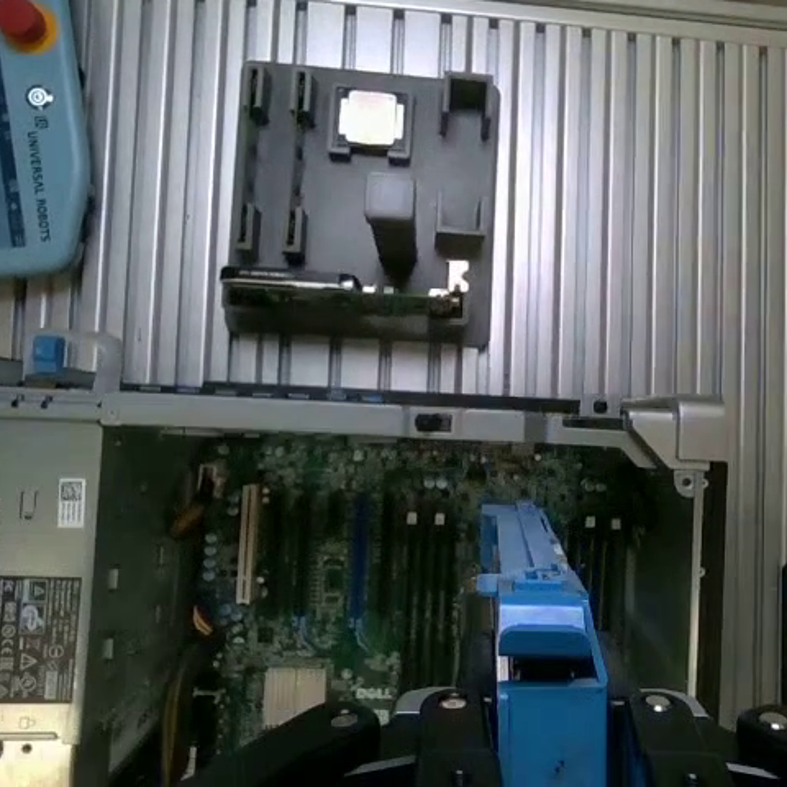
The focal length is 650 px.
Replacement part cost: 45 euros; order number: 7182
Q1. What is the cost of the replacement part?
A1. 45 euros

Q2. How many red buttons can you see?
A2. One

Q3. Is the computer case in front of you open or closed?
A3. Open

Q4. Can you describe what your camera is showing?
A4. My blue and black gripper is over a computer case with its motherboard exposed, with a dark parts holder on a ribbed metal table behind it and part of a Universal Robots pendant at the left.

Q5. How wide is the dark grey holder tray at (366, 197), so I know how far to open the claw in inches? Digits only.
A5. 7.9

